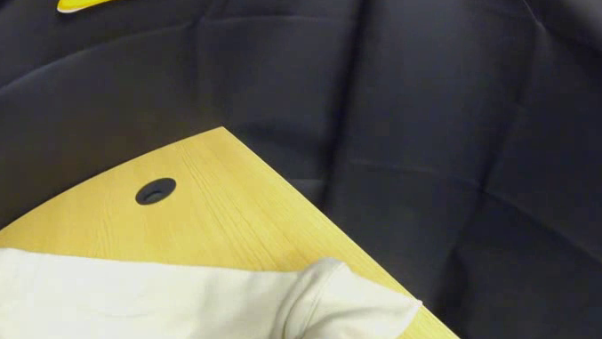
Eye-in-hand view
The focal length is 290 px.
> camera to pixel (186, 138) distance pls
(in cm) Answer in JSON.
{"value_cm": 47.3}
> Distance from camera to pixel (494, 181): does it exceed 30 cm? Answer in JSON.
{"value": true}
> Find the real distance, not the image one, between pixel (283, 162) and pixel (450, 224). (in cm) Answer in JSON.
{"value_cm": 38.7}
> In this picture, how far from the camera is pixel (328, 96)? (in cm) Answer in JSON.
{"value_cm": 53.6}
